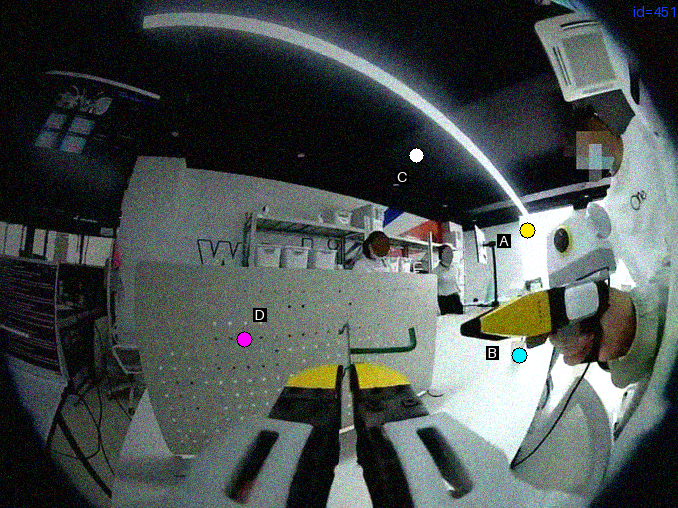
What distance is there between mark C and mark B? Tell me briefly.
approx 2.84 meters

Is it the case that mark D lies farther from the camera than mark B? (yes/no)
No

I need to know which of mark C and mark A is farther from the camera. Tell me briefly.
It would be mark A.

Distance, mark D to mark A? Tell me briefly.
Approximately 6.22 meters.

